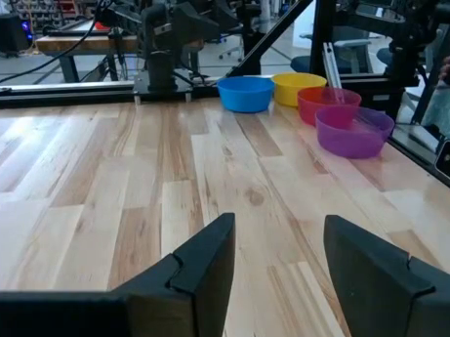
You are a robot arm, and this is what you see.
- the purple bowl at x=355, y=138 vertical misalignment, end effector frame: Down by 0.043 m.
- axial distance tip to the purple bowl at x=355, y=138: 0.347 m.
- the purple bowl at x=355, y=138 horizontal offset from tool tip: Right by 0.134 m.
